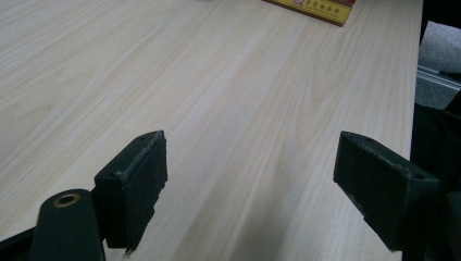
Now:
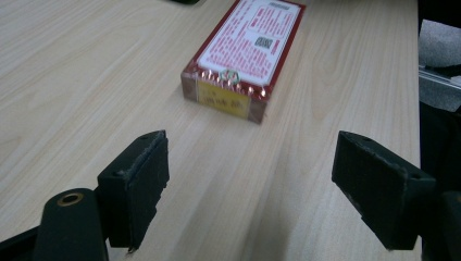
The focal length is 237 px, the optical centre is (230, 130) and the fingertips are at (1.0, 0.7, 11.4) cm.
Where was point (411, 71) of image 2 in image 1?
[410, 63]
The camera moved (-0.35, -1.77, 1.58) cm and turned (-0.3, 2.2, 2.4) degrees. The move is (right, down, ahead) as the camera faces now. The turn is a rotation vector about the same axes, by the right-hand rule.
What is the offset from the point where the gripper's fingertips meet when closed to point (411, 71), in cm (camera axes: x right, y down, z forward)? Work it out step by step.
In image 1: (410, 63)
Lens distortion: small
Corrected for the turn = (410, 63) rotated by (0.3, -2.2, -2.4) degrees = (393, 56)
Shift in x = 393 - 411 = -18 px
Pixels from centre = 393 - 230 = 163 px
Depth = (focal length · move right - pixels from centre · move ahead) / shift = (237 · (-0.35) - 163 · 1.58) / (-18) = (-82.95 - 257.54) / (-18) = -340.49 / (-18) = 18.9 cm
Right of the camera ≈ 14.6 cm
Down from the camera ≈ -4.8 cm
From the fingertips = (right, down, depth) - fingertips = (14.6, -4.8, 18.9) - (1.0, 0.7, 11.4) = (13.6, -5.5, 7.5) cm
Between the fingers? no
